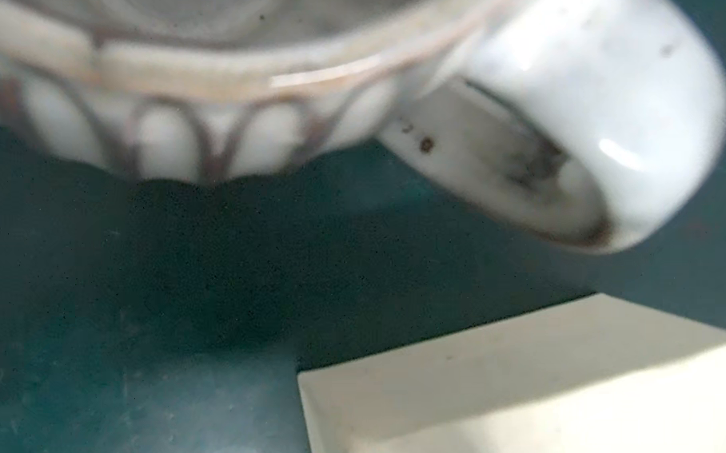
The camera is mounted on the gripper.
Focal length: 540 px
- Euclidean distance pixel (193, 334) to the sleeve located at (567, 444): 0.074 m
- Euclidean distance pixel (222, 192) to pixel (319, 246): 0.024 m
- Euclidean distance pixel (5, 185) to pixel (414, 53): 0.093 m
